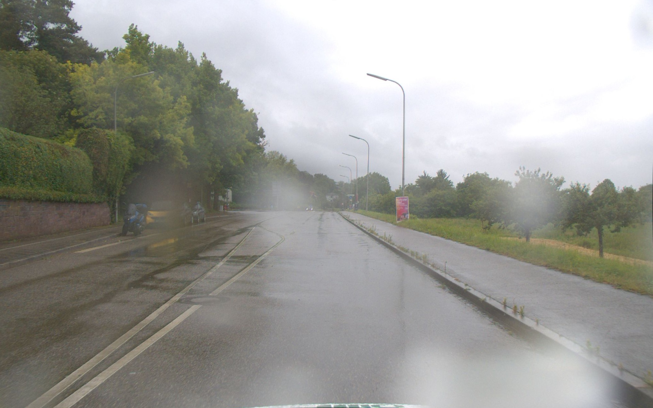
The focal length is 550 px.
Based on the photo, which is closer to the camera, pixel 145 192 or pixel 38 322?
pixel 38 322

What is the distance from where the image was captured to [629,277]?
9016 mm

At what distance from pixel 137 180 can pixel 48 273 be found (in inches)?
1417

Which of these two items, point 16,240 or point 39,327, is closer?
point 39,327

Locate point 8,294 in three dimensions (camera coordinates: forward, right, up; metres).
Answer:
(8.61, -5.07, -1.41)

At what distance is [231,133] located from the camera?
48.8 metres

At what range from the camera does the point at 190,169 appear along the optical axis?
4250 centimetres

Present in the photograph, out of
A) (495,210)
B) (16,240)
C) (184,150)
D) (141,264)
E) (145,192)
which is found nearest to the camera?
(141,264)

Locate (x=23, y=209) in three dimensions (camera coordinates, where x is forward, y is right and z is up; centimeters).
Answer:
(1939, -1090, -31)

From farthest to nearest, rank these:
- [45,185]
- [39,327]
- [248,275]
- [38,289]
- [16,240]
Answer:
1. [45,185]
2. [16,240]
3. [248,275]
4. [38,289]
5. [39,327]

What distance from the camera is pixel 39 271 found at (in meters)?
11.7

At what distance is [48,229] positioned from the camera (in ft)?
72.8

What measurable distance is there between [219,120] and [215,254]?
124 feet

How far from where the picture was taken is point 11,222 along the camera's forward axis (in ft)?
60.4

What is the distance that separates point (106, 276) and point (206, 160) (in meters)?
33.9

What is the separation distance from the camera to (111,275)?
11.1 metres

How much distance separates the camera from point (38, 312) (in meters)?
7.41

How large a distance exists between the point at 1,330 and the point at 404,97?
30035 millimetres

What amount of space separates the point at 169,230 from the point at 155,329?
2419 centimetres

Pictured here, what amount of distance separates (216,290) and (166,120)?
102 ft

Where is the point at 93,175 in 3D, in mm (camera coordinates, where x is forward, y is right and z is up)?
(28082, -12180, 1208)

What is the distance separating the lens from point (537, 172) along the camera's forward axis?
46.5 metres

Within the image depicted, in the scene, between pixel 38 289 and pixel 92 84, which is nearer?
pixel 38 289
